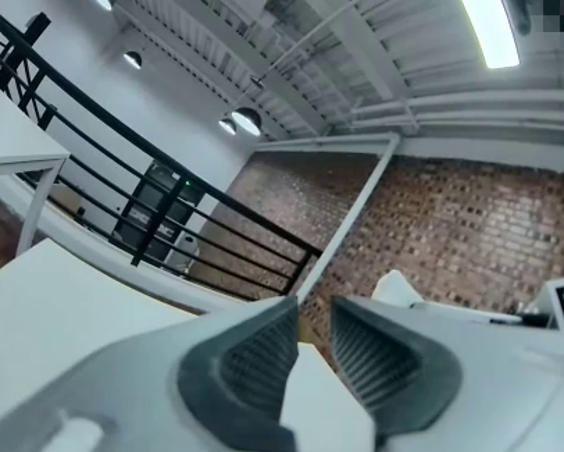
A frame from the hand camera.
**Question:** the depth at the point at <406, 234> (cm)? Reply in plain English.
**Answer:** The estimated depth of the point at <406, 234> from the camera is 154.9 centimetres.

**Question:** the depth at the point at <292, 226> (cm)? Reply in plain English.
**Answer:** The estimated depth of the point at <292, 226> from the camera is 281.1 centimetres.

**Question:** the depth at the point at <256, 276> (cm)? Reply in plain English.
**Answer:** The estimated depth of the point at <256, 276> from the camera is 287.7 centimetres.

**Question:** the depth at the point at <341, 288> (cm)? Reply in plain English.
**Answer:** The estimated depth of the point at <341, 288> from the camera is 181.7 centimetres.

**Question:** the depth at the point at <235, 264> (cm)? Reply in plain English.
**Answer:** The estimated depth of the point at <235, 264> from the camera is 344.8 centimetres.

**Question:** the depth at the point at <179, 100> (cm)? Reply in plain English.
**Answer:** The estimated depth of the point at <179, 100> from the camera is 428.9 centimetres.

